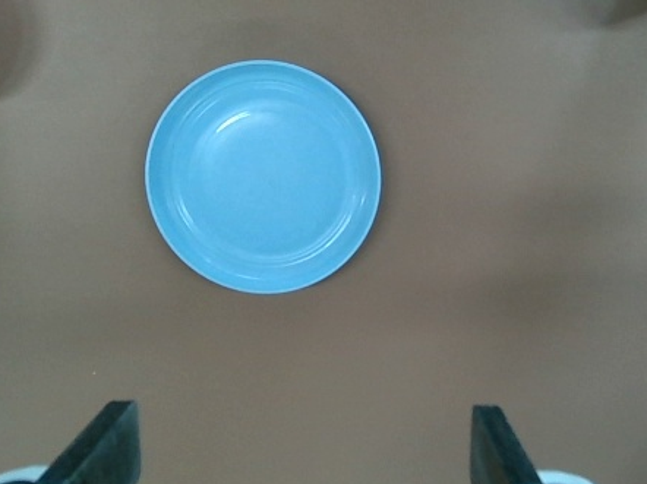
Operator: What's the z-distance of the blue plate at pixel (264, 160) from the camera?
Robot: 497mm
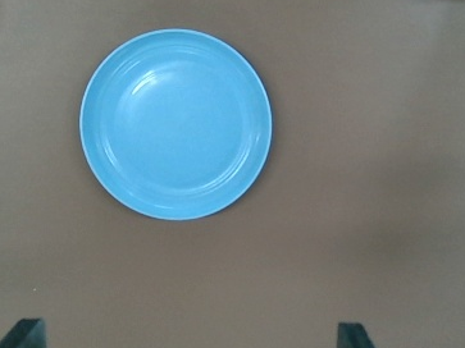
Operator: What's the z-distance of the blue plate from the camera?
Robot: 533mm
